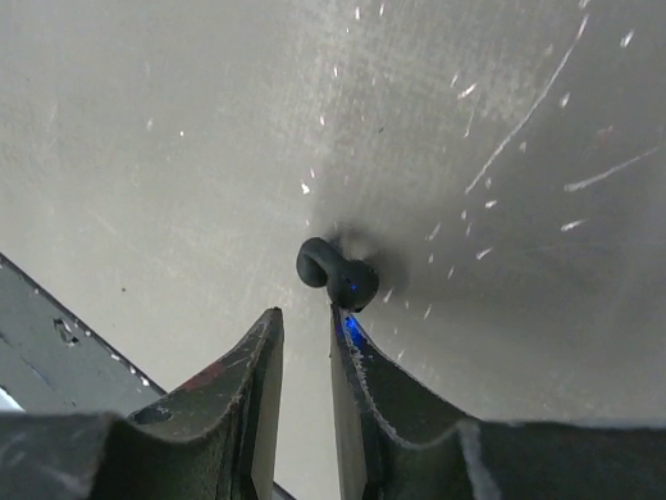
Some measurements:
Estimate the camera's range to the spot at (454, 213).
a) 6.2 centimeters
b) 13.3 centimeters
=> b)
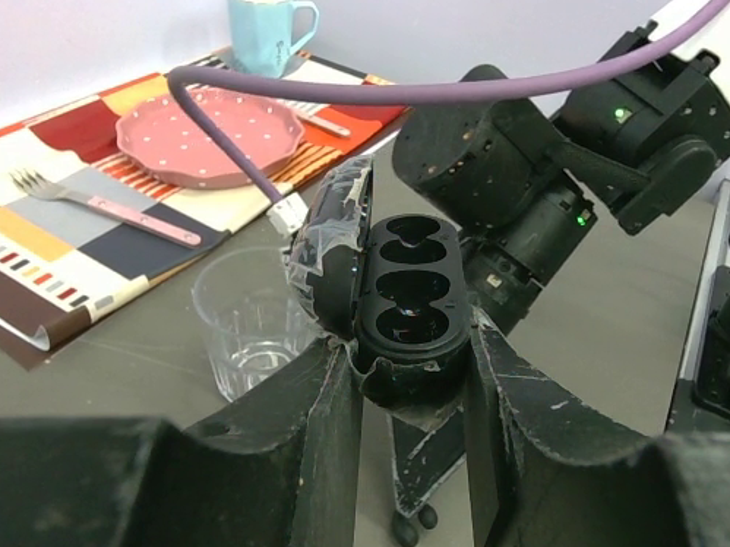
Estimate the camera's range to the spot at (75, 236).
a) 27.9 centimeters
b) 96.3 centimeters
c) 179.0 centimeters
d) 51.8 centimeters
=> d)
